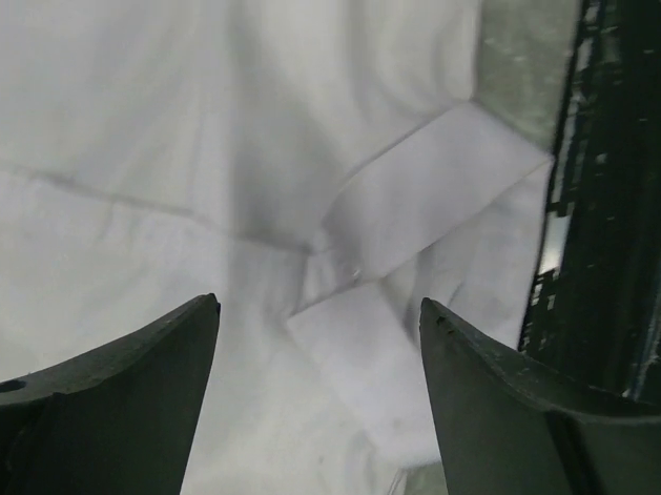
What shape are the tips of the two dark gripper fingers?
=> They taper to narrow, rounded points.
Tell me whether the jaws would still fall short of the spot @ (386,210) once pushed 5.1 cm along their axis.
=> Yes
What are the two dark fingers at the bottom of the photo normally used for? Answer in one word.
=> Gripping
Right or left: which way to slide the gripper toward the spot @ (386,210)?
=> Right
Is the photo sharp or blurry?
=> The photo is somewhat blurry, with soft detail across the pale fabric.
